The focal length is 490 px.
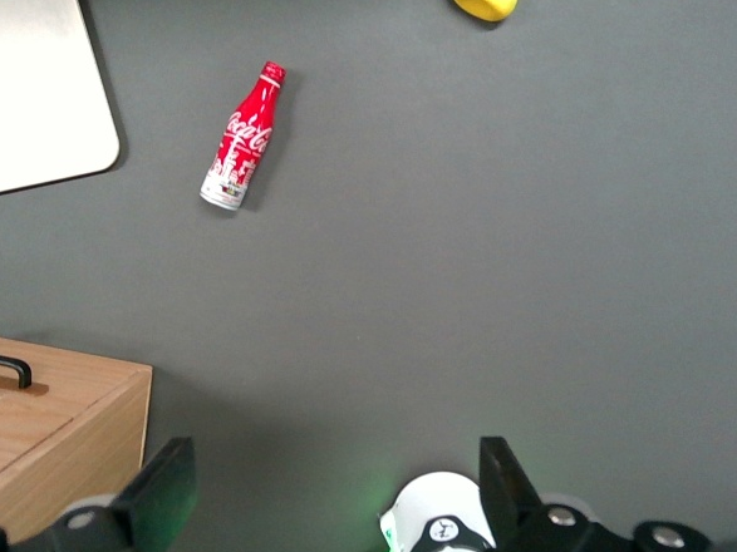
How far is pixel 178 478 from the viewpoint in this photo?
13.0cm

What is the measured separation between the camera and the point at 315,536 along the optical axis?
2.318ft

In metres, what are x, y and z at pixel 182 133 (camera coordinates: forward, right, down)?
(0.615, -0.238, -0.182)

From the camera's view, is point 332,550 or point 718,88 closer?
point 718,88

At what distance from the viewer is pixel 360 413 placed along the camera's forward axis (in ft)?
2.220

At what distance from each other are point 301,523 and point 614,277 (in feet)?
1.844

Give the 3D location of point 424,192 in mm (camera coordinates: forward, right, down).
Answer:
(627, 72, -108)

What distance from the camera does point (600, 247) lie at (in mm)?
637

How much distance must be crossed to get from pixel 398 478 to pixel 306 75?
0.563 m

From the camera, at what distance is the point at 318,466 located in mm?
688

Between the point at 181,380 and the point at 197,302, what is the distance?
0.115 metres

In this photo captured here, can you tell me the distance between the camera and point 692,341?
2.163 ft

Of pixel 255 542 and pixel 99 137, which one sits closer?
pixel 99 137

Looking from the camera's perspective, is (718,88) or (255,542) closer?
(718,88)

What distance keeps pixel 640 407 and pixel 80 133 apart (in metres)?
0.845

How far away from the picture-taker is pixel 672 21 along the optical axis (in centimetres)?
58.8

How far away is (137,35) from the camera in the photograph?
598 mm

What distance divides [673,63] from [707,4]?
74 mm

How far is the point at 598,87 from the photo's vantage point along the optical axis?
23.62 inches

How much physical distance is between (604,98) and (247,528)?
0.767 m

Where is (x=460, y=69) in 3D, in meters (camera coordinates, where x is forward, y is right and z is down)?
(0.598, 0.113, -0.255)
